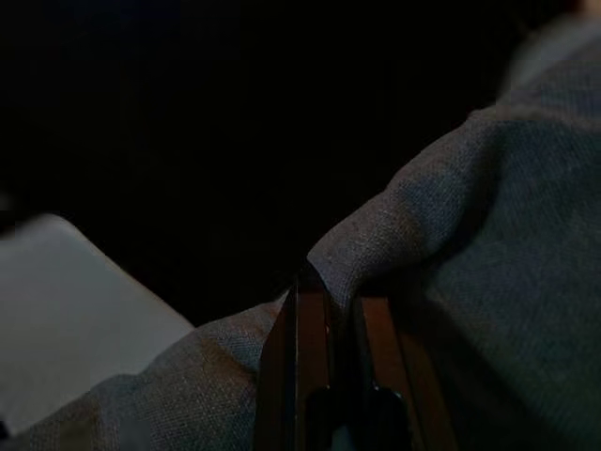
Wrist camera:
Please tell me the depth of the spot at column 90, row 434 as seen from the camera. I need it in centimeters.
8.6 centimeters

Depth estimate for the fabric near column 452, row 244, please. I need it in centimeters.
9.8 centimeters

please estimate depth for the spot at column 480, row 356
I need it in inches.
3.5 inches

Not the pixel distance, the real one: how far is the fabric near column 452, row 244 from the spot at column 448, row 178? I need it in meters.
0.018 meters

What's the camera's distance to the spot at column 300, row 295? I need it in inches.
3.3 inches

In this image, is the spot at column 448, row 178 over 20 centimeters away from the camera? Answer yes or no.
No

